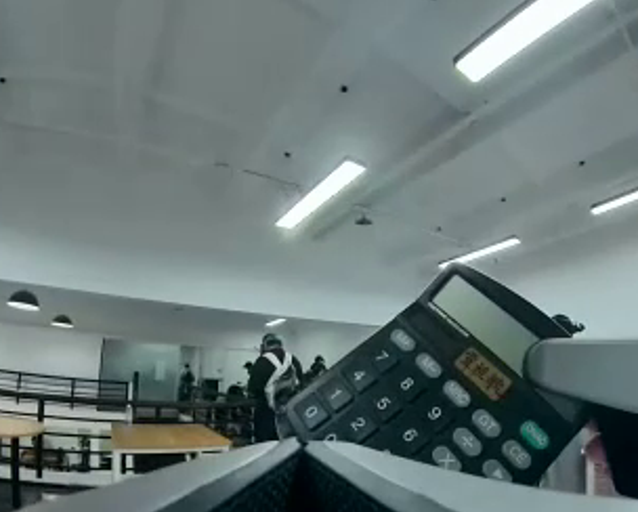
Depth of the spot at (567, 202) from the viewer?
3.51 m
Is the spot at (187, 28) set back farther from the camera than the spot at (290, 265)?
no
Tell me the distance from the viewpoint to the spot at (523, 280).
4.58 m
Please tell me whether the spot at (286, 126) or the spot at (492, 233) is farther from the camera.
the spot at (492, 233)
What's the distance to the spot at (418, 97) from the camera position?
2.59 m
